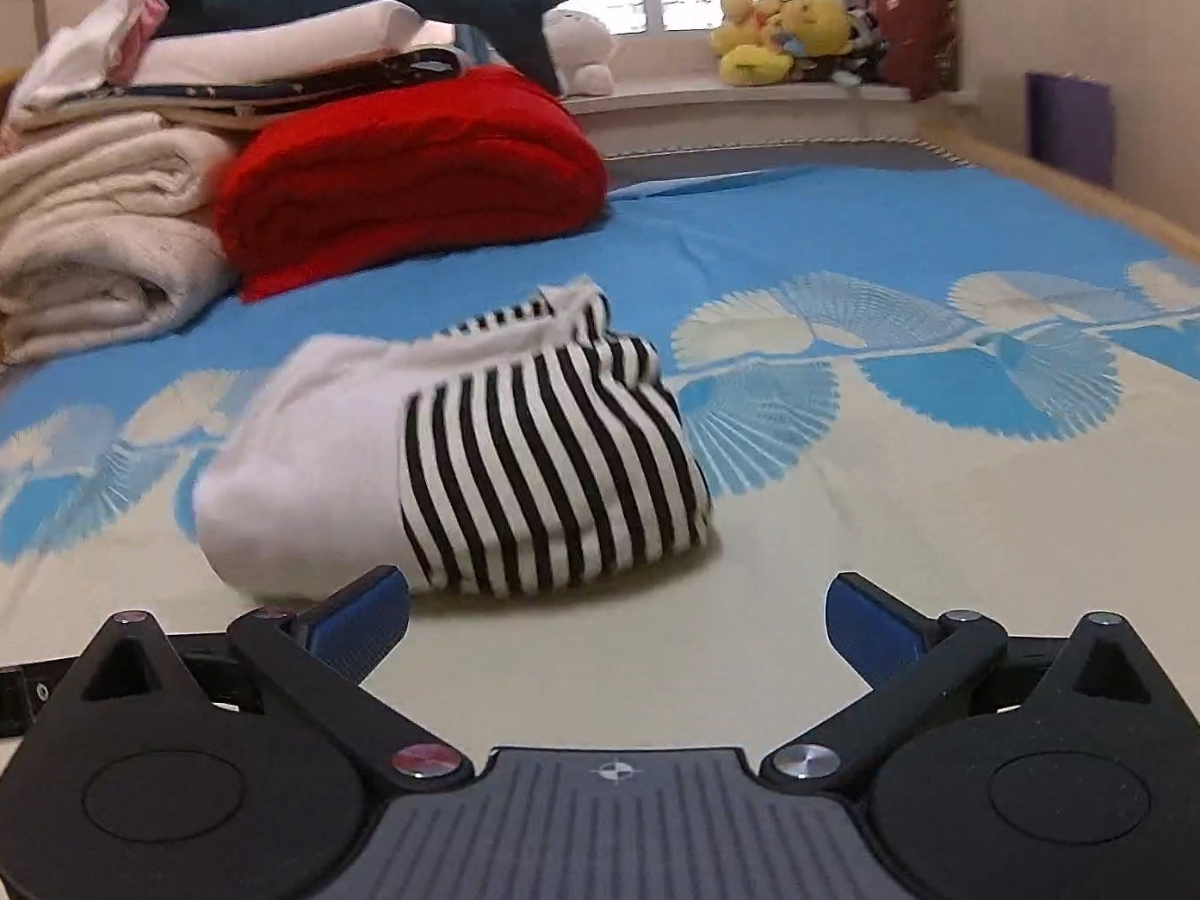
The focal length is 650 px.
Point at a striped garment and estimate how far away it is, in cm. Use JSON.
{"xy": [549, 465], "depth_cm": 33.0}
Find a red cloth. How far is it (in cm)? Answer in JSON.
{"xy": [478, 159], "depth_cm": 81.9}
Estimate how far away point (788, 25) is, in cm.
130.0
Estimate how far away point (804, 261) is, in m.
0.697
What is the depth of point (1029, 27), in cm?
105.1
